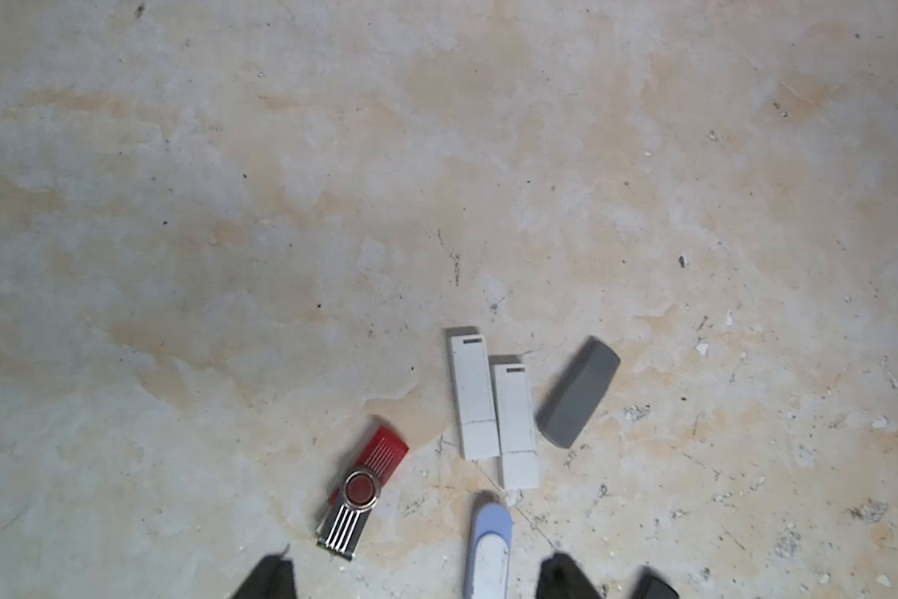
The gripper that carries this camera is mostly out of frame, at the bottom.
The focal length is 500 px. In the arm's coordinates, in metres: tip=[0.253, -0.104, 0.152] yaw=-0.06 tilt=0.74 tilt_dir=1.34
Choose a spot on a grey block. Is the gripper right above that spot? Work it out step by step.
Grey block: pixel (580, 393)
Going straight down, the gripper lands at: (383, 498)
Gap right in the image ~ 0.097 m
Gap up in the image ~ 0.043 m
Image right, in the arm's axes = (cos(yaw), sin(yaw)) = (cos(-0.06), sin(-0.06)) = (0.998, -0.060)
Image up, in the arm's axes = (-sin(yaw), cos(yaw)) = (0.060, 0.998)
Move = gap right * image right + gap up * image up = 0.097 * (0.998, -0.060) + 0.043 * (0.060, 0.998) = (0.099, 0.037) m
Target = tip + move = (0.253, -0.104) + (0.099, 0.037) = (0.352, -0.067) m
Distance to move = sqrt(0.099**2 + 0.037**2) = 0.106 m
Lined up (within 0.02 m)? 0.106 >= 0.02, so no
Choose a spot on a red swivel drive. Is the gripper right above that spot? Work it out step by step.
Red swivel drive: pixel (362, 489)
Going straight down, the gripper lands at: (383, 498)
Gap right in the image ~ -0.009 m
Gap up in the image ~ 0.003 m
Image right, in the arm's axes = (cos(yaw), sin(yaw)) = (cos(-0.06), sin(-0.06)) = (0.998, -0.060)
Image up, in the arm's axes = (-sin(yaw), cos(yaw)) = (0.060, 0.998)
Move = gap right * image right + gap up * image up = -0.009 * (0.998, -0.060) + 0.003 * (0.060, 0.998) = (-0.009, 0.004) m
Target = tip + move = (0.253, -0.104) + (-0.009, 0.004) = (0.244, -0.100) m
Distance to move = sqrt((-0.009)**2 + 0.004**2) = 0.010 m
Lined up (within 0.02 m)? 0.010 < 0.02, so yes
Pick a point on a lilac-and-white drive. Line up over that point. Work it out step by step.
Lilac-and-white drive: pixel (488, 581)
Going straight down, the gripper lands at: (383, 498)
Gap right in the image ~ 0.047 m
Gap up in the image ~ -0.034 m
Image right, in the arm's axes = (cos(yaw), sin(yaw)) = (cos(-0.06), sin(-0.06)) = (0.998, -0.060)
Image up, in the arm's axes = (-sin(yaw), cos(yaw)) = (0.060, 0.998)
Move = gap right * image right + gap up * image up = 0.047 * (0.998, -0.060) + (-0.034) * (0.060, 0.998) = (0.045, -0.037) m
Target = tip + move = (0.253, -0.104) + (0.045, -0.037) = (0.298, -0.141) m
Distance to move = sqrt(0.045**2 + (-0.037)**2) = 0.058 m
Lined up before the move (within 0.02 m)? 0.058 >= 0.02, so no
